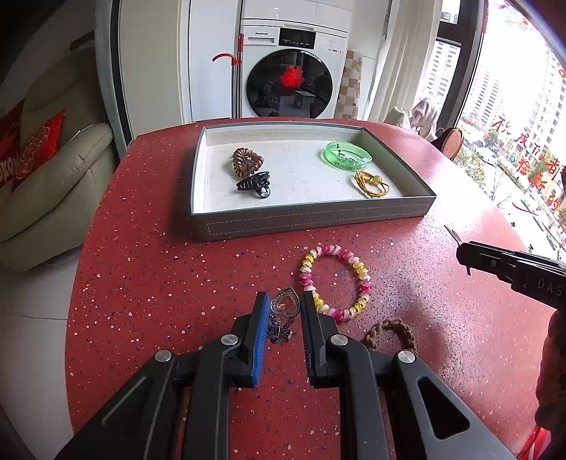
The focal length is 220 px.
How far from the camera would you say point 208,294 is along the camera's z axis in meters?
0.17

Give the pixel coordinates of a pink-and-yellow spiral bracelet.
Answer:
[336, 283]

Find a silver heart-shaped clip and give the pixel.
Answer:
(284, 307)

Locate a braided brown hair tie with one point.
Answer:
(392,334)

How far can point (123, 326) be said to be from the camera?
0.14 metres

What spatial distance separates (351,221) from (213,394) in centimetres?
21.1

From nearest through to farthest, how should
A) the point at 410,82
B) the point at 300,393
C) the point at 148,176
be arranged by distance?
the point at 300,393 < the point at 148,176 < the point at 410,82

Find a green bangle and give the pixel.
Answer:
[346, 155]

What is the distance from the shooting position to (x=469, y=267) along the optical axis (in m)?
0.14

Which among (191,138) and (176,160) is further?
(191,138)

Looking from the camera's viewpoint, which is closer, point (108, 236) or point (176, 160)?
point (108, 236)

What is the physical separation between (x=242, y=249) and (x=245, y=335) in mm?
121

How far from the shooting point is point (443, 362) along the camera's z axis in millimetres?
137

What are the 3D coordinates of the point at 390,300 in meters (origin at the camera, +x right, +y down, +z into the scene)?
(0.096, 0.053, 0.177)

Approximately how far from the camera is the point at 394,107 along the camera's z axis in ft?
2.66

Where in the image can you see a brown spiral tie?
[248, 161]

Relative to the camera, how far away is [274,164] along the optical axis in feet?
0.95

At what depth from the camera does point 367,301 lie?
0.17 meters

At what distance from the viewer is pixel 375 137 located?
0.34 m

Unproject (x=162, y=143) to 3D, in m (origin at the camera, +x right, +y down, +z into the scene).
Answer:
(-0.232, -0.186, 0.335)

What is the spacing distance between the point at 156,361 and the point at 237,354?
0.107ft

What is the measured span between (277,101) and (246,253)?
1180 millimetres
